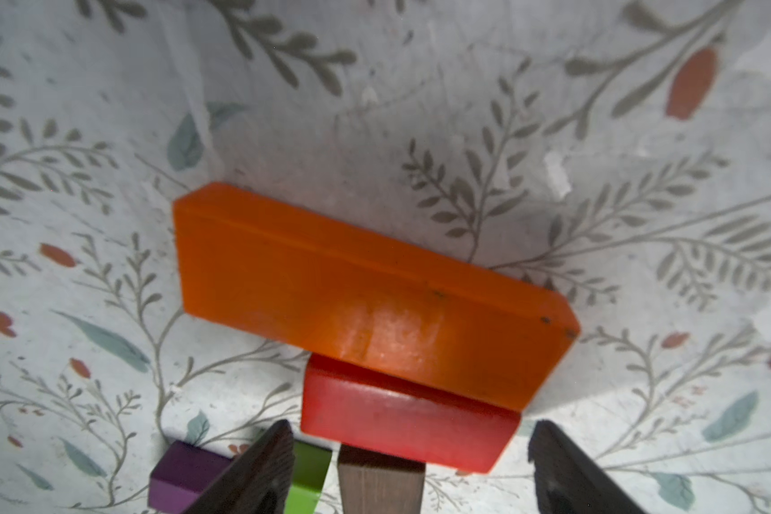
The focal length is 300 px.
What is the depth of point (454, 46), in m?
0.055
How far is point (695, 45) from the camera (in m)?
0.052
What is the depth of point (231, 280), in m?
0.067
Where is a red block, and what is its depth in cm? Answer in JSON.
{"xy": [404, 418], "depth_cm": 8.6}
